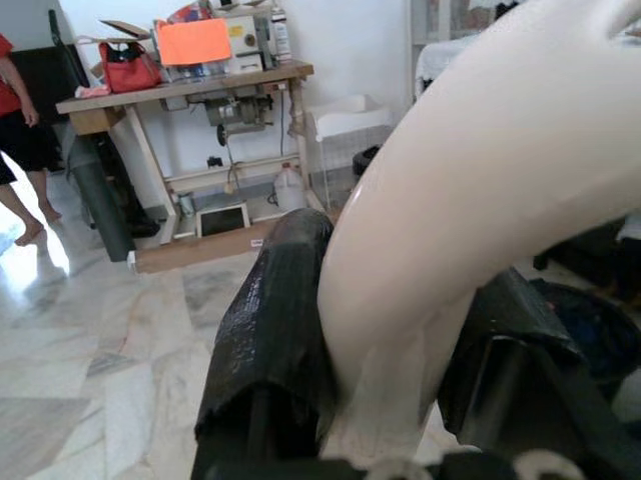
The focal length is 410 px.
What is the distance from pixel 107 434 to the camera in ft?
3.308

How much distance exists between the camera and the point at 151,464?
922mm

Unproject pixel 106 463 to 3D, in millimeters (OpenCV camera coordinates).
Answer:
(-491, 533, 938)

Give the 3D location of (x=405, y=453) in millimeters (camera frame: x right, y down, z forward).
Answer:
(16, 42, 77)

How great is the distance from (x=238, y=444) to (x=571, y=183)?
0.220 feet

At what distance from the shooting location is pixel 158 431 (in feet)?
3.267

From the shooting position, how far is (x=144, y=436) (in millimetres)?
989

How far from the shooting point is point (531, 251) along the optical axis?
0.071 metres

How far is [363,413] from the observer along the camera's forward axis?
0.069 m

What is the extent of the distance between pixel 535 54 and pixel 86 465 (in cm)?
119.2

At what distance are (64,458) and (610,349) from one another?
123.4 centimetres

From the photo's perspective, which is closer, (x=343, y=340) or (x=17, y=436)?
(x=343, y=340)

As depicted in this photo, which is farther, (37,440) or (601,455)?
(37,440)

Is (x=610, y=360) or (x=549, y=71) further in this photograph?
(x=610, y=360)

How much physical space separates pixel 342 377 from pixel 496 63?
57mm

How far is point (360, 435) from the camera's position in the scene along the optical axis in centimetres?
7.3

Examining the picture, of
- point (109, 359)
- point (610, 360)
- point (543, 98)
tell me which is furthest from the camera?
point (109, 359)

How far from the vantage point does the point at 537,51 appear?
0.208 ft

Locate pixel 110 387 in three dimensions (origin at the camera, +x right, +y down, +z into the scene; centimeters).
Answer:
(-58.6, 43.5, 114.0)

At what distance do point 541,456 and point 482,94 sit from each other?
63mm

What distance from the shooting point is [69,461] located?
957 millimetres

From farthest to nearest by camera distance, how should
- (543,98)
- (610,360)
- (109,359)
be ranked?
(109,359) → (610,360) → (543,98)

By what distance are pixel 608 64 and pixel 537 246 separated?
29 mm
